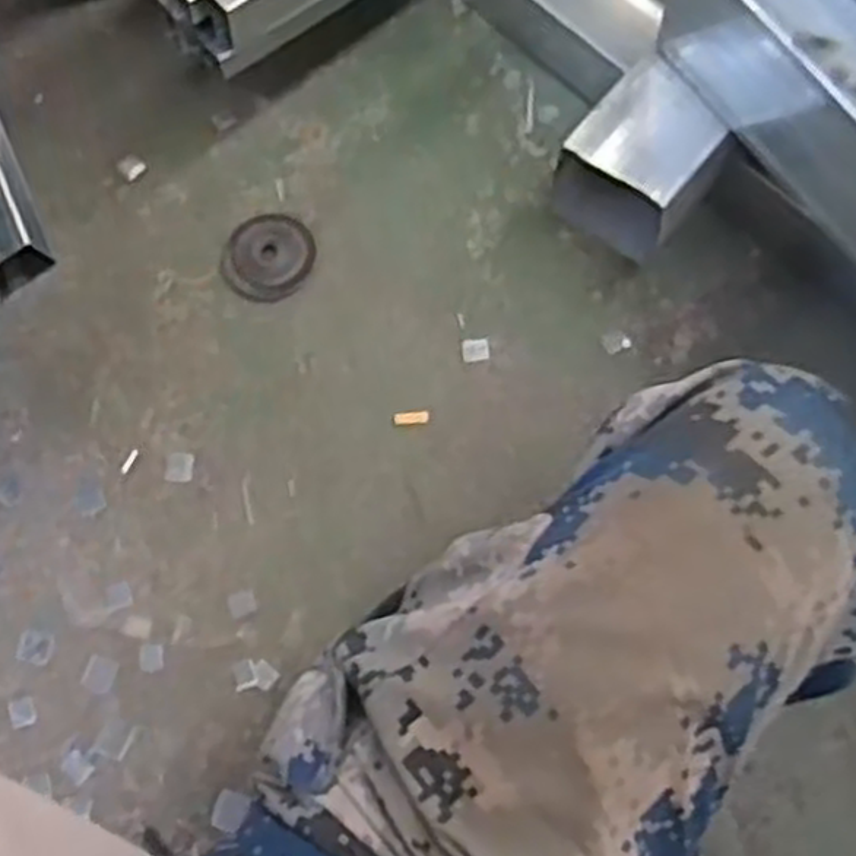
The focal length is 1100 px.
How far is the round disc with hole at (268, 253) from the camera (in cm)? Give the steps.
Edges: (221, 257), (316, 257)
Real span ≈ 9.3 cm
Apparent span = 316 - 221 = 95 px
Distance = focal length * real span / apparent span = 1100 * 9.3 / 95 = 107.7 cm
